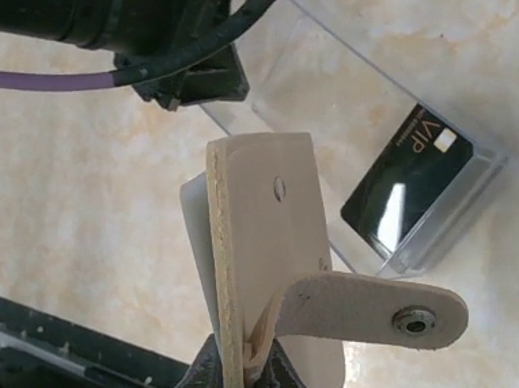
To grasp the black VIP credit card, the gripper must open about 45 mm.
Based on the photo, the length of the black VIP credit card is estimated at 84 mm.
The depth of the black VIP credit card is 343 mm.
